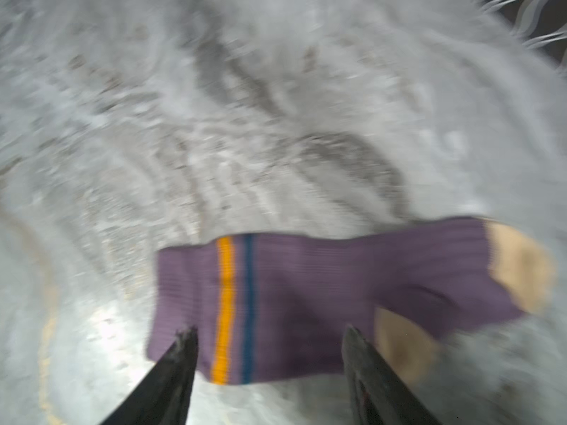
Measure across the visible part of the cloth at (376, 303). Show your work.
True size ≈ 33.8 cm
Edges: (154, 321), (538, 290)
Size in the image = sqrt((538 - 154)^2 + (321 - 290)^2) = 385 px
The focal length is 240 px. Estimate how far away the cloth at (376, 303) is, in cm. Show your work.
Distance from the camera = focal length * true size / size in the image = 240 * 33.8 / 385 = 21.1 cm
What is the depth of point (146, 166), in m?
0.216
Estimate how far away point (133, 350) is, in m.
0.171
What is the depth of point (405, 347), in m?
0.191
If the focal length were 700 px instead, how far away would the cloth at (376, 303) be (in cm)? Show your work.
Distance from the camera = focal length * true size / size in the image = 700 * 33.8 / 385 = 61.5 cm
